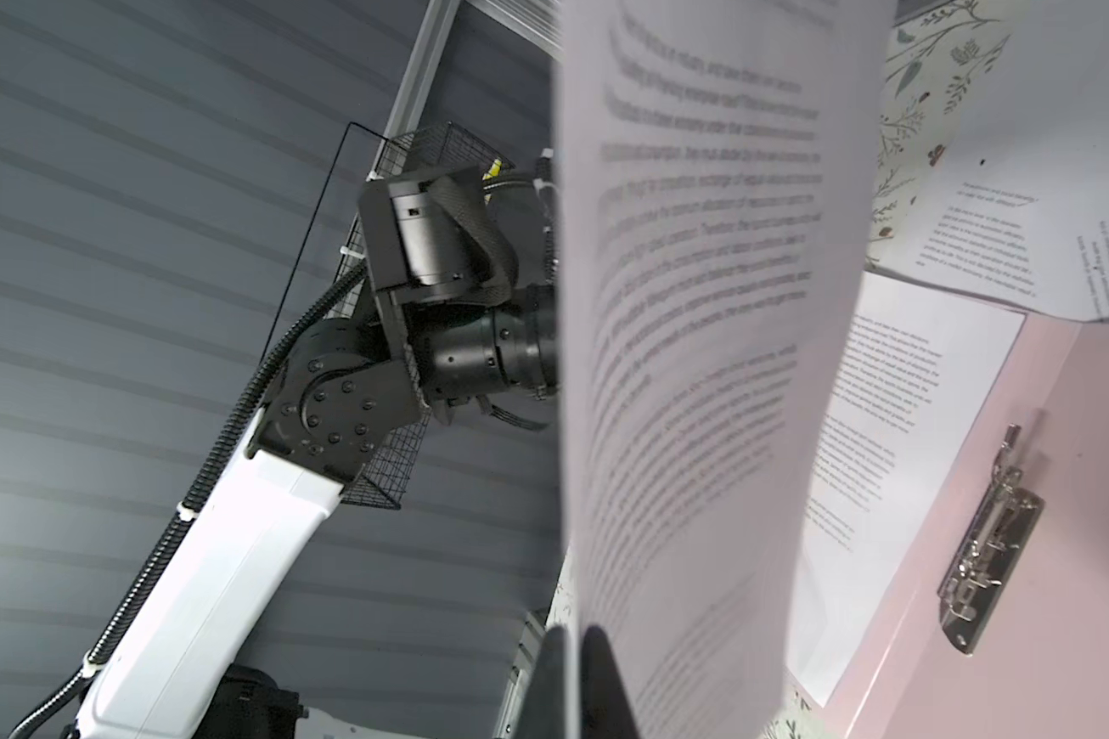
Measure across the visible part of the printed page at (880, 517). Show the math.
Physical size ~ 29.3 cm
Edges: (830, 695), (945, 293)
Size in the image = sqrt((945 - 830)**2 + (695 - 293)**2) = 418 px
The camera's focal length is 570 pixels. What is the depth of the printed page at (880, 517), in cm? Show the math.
Distance = focal length * physical size / size in the image = 570 * 29.3 / 418 = 40.0 cm
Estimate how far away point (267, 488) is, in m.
0.302
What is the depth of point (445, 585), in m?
0.756
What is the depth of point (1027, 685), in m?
0.326
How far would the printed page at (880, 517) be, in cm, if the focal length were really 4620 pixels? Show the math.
Distance = focal length * physical size / size in the image = 4620 * 29.3 / 418 = 323.8 cm
